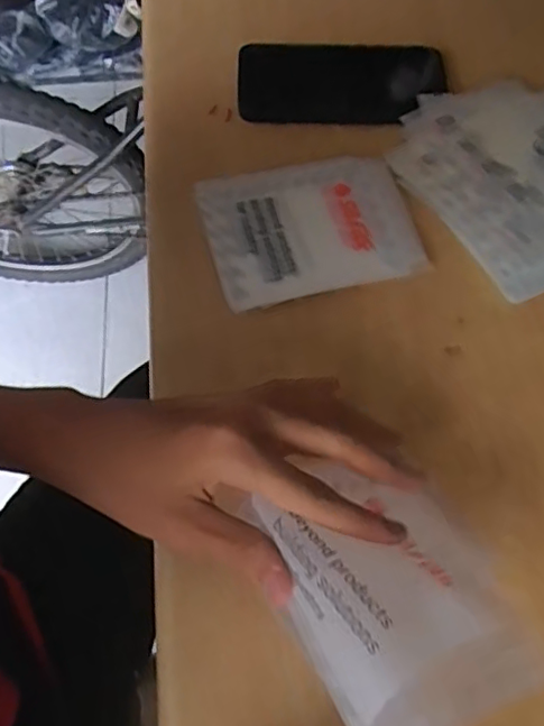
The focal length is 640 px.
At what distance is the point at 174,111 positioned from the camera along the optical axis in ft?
1.532

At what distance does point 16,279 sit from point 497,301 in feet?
3.568

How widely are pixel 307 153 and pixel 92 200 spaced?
68.8cm

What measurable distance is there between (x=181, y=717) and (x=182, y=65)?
431 millimetres

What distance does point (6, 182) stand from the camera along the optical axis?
41.90 inches

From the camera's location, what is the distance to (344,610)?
0.791 ft

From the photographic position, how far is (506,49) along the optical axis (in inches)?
21.98

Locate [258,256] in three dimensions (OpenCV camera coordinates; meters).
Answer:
(-0.009, -0.067, 0.406)

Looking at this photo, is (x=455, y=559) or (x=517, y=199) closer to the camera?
(x=455, y=559)

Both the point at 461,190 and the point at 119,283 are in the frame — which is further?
the point at 119,283

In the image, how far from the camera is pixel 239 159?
0.456 m

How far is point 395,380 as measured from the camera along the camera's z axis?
37.3cm

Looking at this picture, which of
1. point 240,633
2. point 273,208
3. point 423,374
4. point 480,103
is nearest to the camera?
point 240,633

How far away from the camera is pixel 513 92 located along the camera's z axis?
474mm

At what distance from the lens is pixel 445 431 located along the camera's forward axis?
1.188 ft

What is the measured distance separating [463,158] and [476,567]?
27.2 centimetres

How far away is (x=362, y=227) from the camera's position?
41.7cm

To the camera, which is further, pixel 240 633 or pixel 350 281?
pixel 350 281

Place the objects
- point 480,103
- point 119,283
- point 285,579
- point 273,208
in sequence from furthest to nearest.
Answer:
point 119,283 → point 480,103 → point 273,208 → point 285,579

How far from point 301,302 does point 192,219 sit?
9.0 centimetres

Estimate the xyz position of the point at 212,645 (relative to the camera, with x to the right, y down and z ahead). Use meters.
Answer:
(-0.029, 0.137, 0.314)

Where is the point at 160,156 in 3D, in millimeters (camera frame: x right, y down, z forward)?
(-78, -145, 449)

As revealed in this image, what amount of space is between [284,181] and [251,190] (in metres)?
0.023
